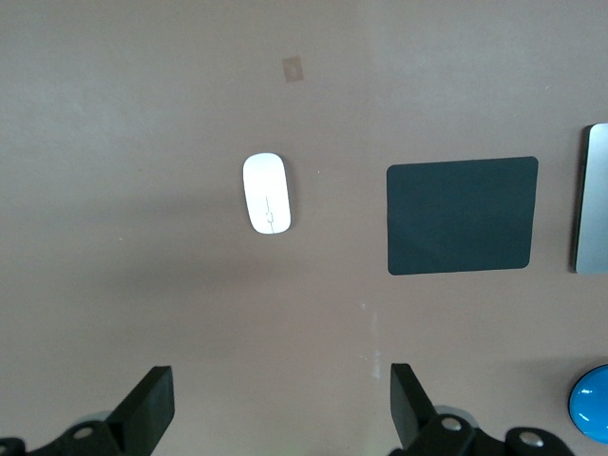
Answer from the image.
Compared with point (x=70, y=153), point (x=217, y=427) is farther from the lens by 0.117 metres.
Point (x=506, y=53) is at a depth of 0.467 metres.
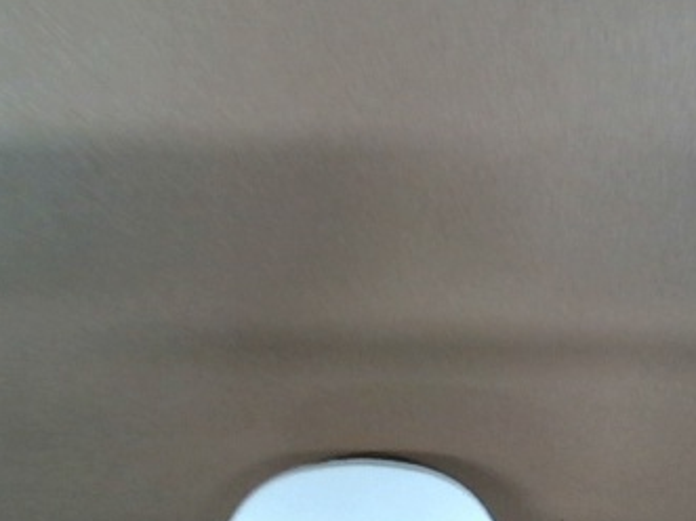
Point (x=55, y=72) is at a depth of 0.157 metres.
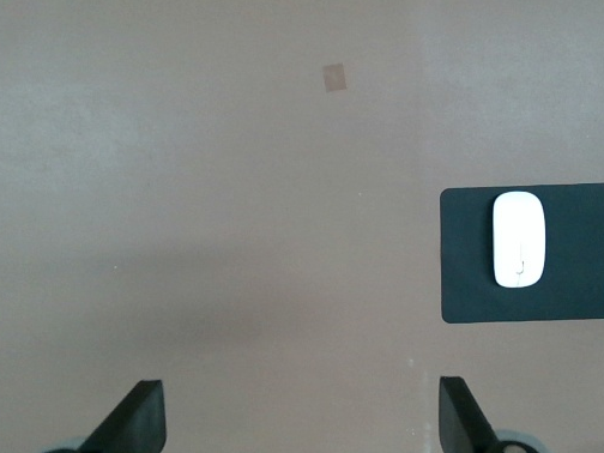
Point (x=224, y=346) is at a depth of 0.584 metres.
